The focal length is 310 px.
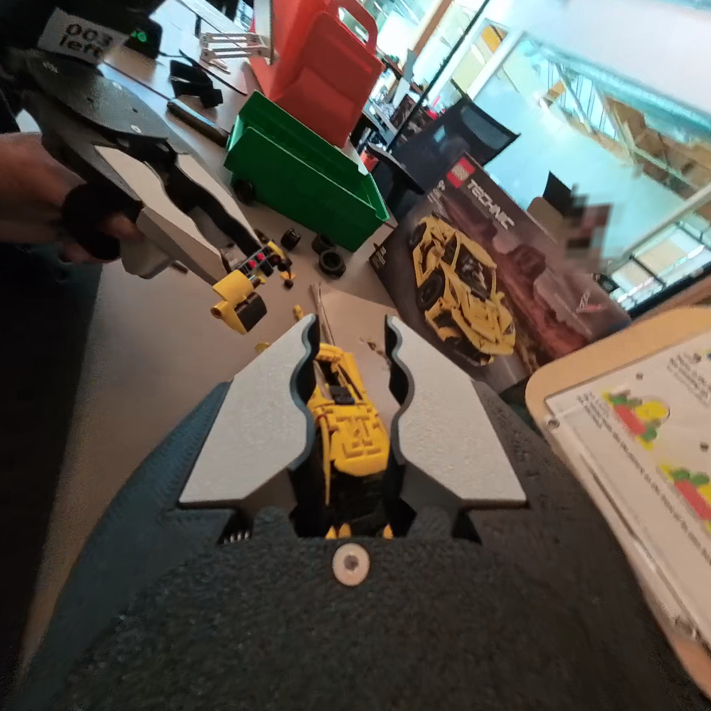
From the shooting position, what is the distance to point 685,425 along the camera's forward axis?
1.083ft

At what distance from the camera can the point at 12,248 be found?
23.4cm

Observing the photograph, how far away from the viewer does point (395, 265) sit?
62.6 centimetres

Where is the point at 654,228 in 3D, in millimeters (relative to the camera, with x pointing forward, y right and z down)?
(3011, 2939, -1258)

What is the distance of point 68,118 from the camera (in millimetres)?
167

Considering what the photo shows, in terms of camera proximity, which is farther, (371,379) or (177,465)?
(371,379)

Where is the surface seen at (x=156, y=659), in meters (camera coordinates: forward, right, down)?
(0.041, -0.026, 0.040)

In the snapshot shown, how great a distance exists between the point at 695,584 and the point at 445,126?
152.2cm

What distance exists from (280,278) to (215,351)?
0.589 ft

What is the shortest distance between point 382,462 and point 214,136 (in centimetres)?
65.5

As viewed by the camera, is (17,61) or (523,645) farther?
(17,61)

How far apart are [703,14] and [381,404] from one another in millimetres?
5220

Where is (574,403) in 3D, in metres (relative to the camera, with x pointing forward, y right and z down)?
(0.386, 0.273, 0.059)

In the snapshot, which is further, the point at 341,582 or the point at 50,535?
the point at 50,535

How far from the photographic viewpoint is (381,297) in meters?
0.609

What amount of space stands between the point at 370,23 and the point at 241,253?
1015 mm

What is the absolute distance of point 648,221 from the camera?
3260mm

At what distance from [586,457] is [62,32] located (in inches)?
21.63

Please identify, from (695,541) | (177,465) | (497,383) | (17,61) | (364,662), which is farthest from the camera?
(497,383)

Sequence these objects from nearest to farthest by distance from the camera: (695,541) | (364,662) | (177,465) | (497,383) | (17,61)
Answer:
(364,662)
(177,465)
(17,61)
(695,541)
(497,383)

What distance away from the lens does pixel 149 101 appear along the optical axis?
20.61 inches

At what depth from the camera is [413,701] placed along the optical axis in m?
0.038

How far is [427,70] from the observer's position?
14.437ft
